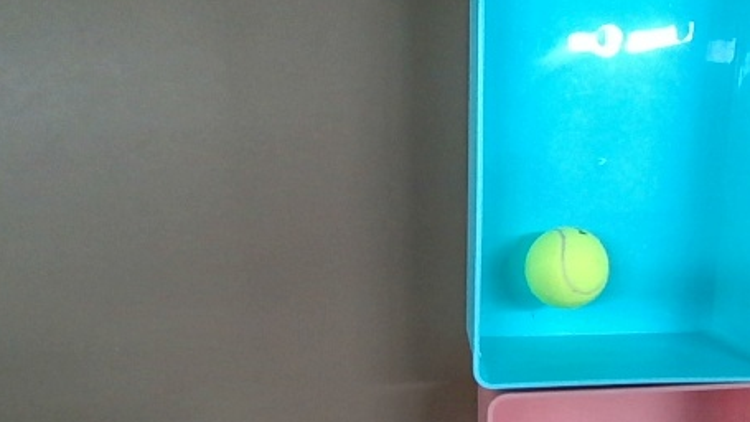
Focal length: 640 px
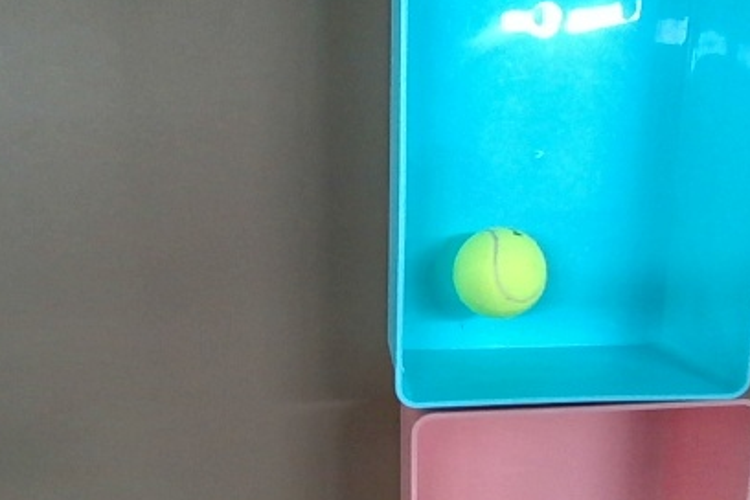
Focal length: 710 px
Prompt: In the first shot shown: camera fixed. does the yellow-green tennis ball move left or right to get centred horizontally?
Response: left

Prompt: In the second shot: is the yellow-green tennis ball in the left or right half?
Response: right

